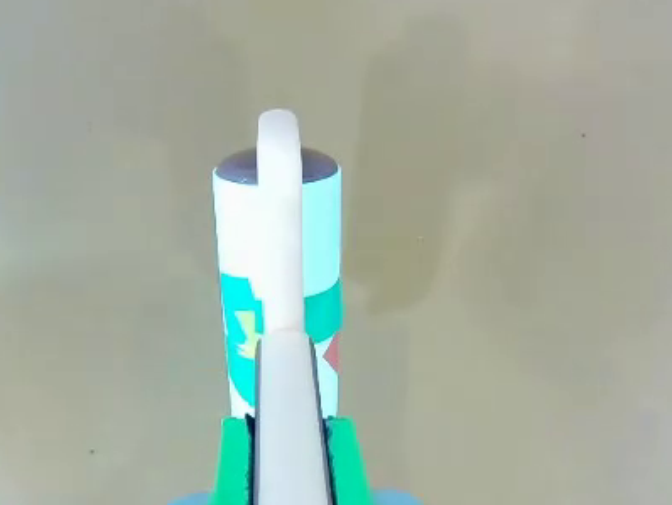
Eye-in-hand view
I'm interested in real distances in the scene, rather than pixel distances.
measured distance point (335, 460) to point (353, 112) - 0.228 m.
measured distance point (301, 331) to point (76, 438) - 0.281 m.
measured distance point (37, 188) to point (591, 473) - 0.385 m.
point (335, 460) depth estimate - 0.128 m.
